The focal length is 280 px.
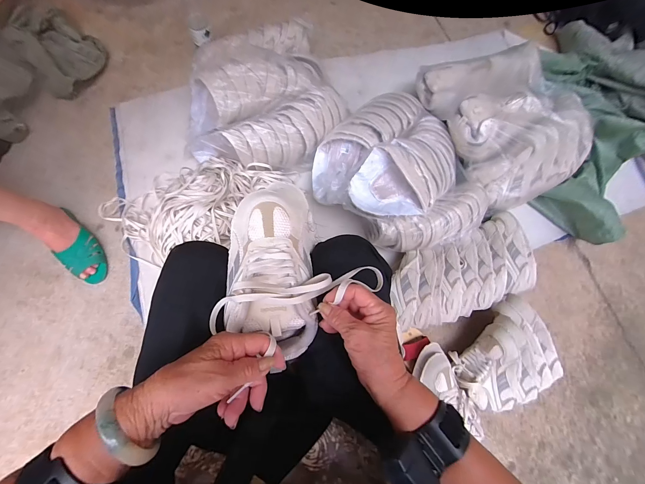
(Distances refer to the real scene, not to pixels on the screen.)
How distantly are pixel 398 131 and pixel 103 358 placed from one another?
967 millimetres

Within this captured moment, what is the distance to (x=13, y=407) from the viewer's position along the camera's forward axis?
688 mm

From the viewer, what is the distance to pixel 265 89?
2.329 feet

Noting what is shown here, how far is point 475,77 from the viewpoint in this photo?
2.451 ft

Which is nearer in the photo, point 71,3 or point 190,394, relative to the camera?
point 190,394

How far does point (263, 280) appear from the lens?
33.5 cm

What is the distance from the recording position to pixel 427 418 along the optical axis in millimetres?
250

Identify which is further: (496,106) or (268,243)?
(496,106)

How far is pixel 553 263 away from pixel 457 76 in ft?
2.108

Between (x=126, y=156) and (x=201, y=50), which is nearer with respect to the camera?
(x=201, y=50)

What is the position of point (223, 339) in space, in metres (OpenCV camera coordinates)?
(-0.096, 0.095, 0.267)

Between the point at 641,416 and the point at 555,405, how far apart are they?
0.275 meters

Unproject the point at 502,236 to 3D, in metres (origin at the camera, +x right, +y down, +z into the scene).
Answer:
(0.481, -0.015, 0.736)

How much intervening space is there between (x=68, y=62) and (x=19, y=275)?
2.095 feet

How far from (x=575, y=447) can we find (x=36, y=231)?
1.512m

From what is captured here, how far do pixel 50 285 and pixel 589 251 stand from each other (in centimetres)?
158.8

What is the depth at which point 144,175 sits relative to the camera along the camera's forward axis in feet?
2.648

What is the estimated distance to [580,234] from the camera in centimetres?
80.8

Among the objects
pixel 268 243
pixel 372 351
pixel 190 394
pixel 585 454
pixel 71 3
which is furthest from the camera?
pixel 71 3

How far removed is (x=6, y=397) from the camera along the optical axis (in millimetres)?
690

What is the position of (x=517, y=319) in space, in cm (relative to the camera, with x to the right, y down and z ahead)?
(47.3, 18.9, 66.9)

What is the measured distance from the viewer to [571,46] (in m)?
1.026

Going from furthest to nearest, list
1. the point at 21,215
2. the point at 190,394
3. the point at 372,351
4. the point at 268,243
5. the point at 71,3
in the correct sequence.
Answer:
the point at 71,3 → the point at 21,215 → the point at 268,243 → the point at 372,351 → the point at 190,394
